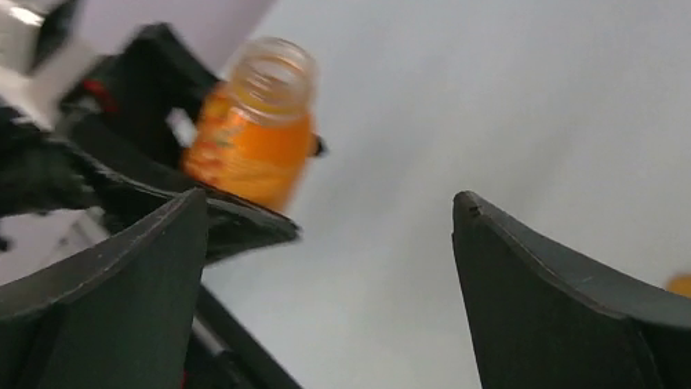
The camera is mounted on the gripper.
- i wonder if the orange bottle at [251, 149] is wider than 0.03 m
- yes
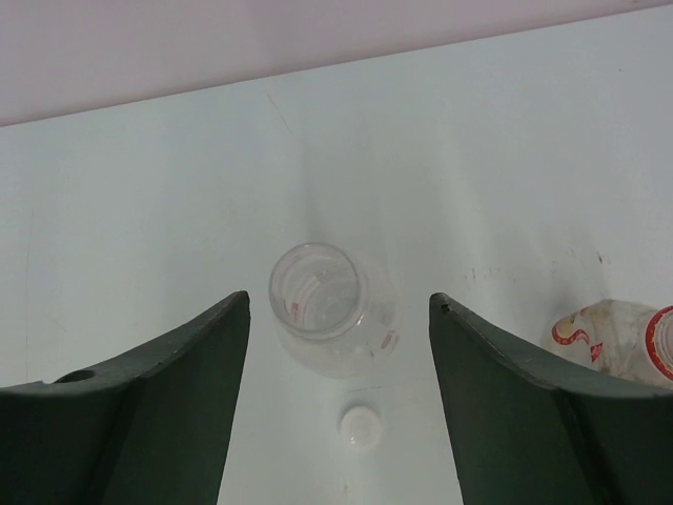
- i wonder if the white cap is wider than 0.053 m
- no
